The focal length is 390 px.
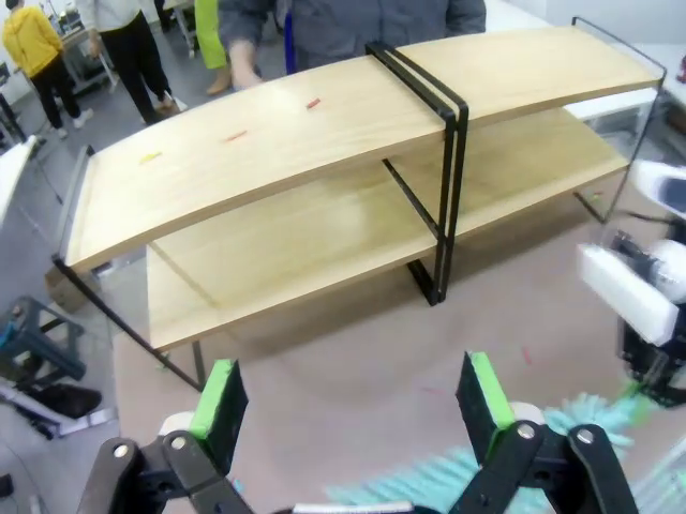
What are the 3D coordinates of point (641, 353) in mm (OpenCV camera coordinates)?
(251, 77, 251)

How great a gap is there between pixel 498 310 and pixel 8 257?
3218 millimetres

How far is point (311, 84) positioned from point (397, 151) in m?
0.162

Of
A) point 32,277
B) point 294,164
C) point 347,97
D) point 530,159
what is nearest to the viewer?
point 294,164

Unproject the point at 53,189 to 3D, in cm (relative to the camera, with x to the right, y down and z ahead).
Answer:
(-230.4, -58.7, 244.5)

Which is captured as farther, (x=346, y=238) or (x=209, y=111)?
(x=346, y=238)

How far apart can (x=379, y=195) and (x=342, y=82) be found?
7.31 inches

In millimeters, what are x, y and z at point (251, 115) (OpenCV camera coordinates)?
(-103, -167, 410)

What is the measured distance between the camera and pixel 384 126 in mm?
363

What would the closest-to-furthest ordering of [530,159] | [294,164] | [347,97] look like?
[294,164] → [347,97] → [530,159]

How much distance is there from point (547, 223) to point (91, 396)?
6.113ft

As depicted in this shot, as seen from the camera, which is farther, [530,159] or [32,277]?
[32,277]

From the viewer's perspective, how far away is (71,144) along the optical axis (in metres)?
2.864

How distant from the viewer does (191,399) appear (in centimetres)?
57.4

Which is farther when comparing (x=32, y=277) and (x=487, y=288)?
(x=32, y=277)

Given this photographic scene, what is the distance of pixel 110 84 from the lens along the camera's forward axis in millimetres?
3500

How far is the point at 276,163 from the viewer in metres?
0.352

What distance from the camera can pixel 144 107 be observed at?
2.208 m

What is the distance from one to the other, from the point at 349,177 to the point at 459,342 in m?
0.308

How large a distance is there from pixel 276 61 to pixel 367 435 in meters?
2.847

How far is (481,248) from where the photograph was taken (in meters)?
0.671

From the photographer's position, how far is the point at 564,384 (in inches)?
20.04

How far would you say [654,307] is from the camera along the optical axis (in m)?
0.167
